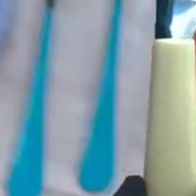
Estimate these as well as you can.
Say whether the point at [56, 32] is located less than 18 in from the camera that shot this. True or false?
True.
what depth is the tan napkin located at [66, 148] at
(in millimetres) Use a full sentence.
The camera is separated from the tan napkin located at [66, 148] by 244 mm.
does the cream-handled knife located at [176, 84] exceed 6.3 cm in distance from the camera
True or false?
True.
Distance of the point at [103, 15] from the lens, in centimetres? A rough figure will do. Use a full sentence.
The camera sees the point at [103, 15] at a depth of 24 cm.
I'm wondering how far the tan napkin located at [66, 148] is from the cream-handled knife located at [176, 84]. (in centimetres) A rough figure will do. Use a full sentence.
A string stretched from the cream-handled knife located at [176, 84] to the tan napkin located at [66, 148] would measure 16 cm.
